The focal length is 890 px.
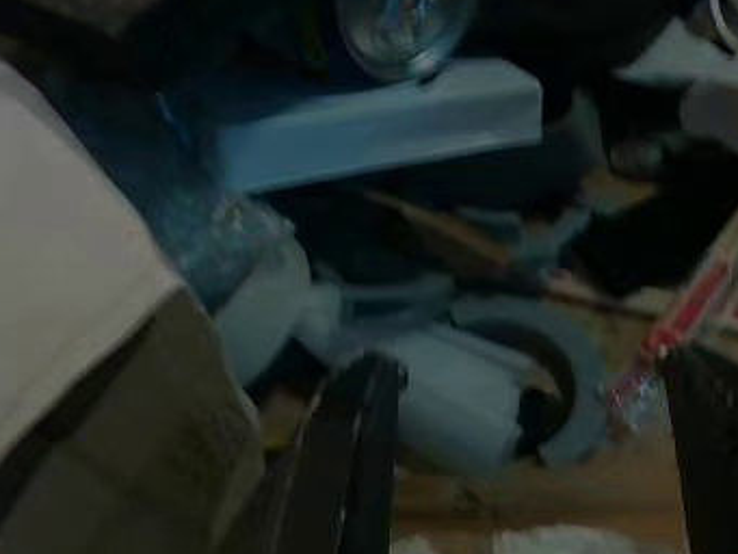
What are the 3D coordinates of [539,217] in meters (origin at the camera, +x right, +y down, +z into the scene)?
(0.060, -0.020, 0.303)

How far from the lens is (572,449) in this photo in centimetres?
24.3

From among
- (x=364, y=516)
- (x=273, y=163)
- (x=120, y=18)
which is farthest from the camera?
(x=273, y=163)

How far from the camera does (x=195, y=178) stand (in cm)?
24.9

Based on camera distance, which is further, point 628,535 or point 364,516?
point 628,535

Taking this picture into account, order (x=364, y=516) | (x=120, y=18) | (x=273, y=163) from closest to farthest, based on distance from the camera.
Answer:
(x=364, y=516)
(x=120, y=18)
(x=273, y=163)

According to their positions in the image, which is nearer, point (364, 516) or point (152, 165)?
point (364, 516)

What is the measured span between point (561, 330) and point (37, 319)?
17.3cm

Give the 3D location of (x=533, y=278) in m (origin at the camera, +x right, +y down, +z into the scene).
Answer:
(0.054, 0.001, 0.285)

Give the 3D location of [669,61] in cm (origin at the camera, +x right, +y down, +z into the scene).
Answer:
(12.0, -8.6, 33.9)

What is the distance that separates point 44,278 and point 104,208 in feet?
0.065

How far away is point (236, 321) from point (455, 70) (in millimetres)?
111

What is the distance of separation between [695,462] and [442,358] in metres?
0.149

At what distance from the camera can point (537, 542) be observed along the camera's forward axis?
0.213 metres

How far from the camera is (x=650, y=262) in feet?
0.946

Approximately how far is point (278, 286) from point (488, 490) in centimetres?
8.2

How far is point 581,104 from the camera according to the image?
306 mm

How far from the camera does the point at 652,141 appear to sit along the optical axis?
0.334 m

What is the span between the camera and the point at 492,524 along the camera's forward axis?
0.710 feet

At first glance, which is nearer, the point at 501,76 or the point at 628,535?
the point at 628,535

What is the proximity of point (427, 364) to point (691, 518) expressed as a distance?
149mm

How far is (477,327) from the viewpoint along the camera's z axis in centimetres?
27.4

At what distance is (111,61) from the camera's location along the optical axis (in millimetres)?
208
